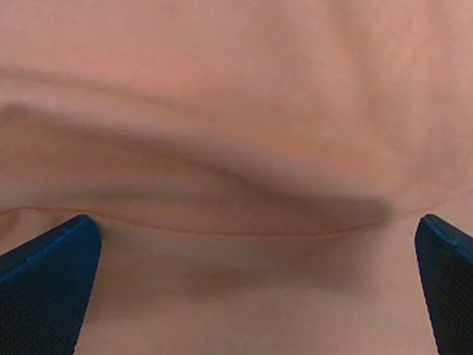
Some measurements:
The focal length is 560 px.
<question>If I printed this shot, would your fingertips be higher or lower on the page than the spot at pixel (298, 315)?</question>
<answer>Higher.</answer>
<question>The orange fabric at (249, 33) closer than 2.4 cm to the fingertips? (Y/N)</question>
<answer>N.</answer>
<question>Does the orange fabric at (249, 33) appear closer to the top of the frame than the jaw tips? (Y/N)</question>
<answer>Y.</answer>
